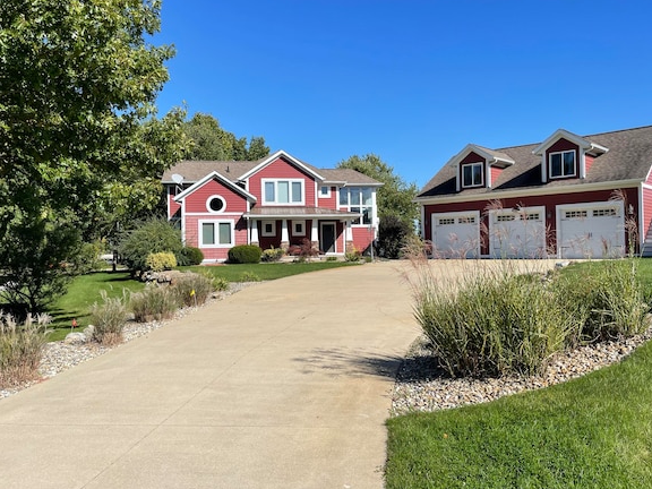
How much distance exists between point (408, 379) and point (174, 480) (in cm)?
288

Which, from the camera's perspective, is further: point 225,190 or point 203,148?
point 203,148

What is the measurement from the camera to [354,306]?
35.7 feet

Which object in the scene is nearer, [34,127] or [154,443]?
[154,443]

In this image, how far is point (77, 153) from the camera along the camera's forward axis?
674 cm

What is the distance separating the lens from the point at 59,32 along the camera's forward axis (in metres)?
5.58

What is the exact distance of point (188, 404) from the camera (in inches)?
202

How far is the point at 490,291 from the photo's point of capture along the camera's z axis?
5.19 metres

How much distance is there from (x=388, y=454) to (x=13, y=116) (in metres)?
6.16

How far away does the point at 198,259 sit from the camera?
26.7m

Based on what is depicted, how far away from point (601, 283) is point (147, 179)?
7.98 metres

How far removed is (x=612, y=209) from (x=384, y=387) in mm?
20583

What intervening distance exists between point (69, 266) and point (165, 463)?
30.3 feet

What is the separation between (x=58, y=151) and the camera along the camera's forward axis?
6538 millimetres

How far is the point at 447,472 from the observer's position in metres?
3.27

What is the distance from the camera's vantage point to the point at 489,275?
5516mm

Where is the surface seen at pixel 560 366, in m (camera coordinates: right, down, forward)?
(2.49, 1.29, 5.10)

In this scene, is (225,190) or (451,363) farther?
(225,190)

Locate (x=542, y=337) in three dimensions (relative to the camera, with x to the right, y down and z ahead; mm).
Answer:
(2190, 943, 4865)

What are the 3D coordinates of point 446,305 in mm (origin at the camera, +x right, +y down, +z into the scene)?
(1331, 668, 5340)

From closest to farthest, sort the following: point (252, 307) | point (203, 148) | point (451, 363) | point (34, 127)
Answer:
point (451, 363) → point (34, 127) → point (252, 307) → point (203, 148)

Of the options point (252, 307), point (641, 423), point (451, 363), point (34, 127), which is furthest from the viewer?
point (252, 307)

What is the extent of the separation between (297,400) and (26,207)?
4.41 meters
